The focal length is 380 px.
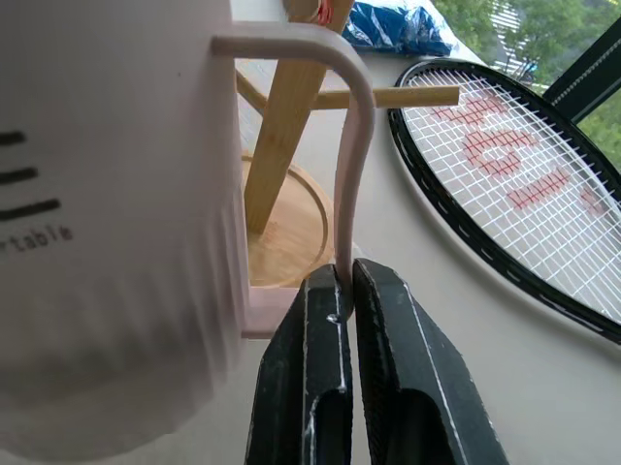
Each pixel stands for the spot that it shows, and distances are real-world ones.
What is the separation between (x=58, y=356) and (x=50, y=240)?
0.02m

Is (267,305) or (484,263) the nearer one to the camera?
(267,305)

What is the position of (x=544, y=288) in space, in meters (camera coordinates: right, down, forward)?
(0.179, 0.042, 0.283)

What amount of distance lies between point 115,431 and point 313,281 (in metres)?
0.06

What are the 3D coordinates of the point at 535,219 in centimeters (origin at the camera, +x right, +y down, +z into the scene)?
(20.8, -1.2, 34.2)

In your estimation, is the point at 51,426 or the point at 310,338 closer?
the point at 310,338

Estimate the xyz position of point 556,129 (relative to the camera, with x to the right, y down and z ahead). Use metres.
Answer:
(0.276, -0.113, 0.415)

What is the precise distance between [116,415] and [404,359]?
7.0cm

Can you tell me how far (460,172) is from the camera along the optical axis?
13.61 inches

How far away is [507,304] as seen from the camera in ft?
0.95

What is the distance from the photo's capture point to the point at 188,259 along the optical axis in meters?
0.08

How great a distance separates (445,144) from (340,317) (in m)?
0.33

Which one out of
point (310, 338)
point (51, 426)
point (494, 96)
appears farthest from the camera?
point (494, 96)

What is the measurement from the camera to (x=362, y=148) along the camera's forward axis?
0.08 metres

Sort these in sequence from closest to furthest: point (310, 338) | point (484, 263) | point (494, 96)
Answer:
point (310, 338)
point (484, 263)
point (494, 96)

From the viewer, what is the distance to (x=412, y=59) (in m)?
0.43

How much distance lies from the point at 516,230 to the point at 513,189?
0.05 meters

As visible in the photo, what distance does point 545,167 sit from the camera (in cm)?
38.2

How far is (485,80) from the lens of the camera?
426 millimetres

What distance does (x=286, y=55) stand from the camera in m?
0.07

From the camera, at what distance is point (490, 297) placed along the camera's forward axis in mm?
290

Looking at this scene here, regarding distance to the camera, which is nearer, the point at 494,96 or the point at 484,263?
the point at 484,263

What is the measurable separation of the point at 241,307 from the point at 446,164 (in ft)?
0.97
